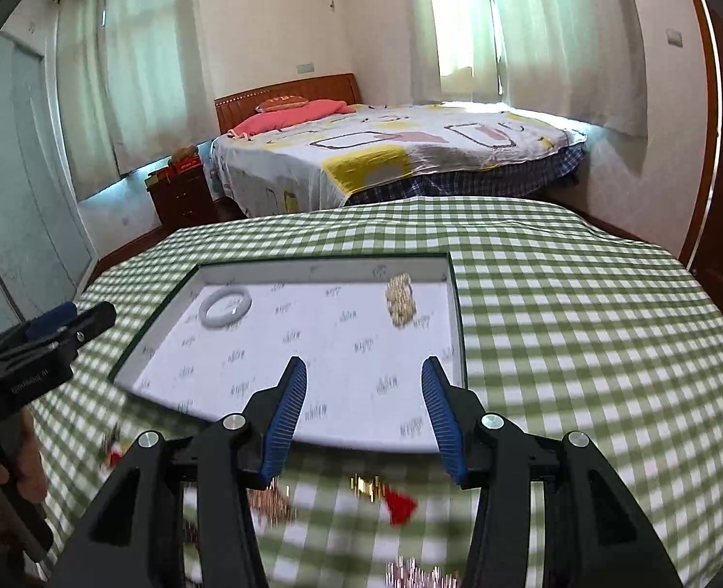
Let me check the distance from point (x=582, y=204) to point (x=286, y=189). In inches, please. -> ~61.0 inches
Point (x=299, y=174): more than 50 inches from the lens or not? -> no
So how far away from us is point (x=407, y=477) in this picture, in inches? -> ~6.6 inches
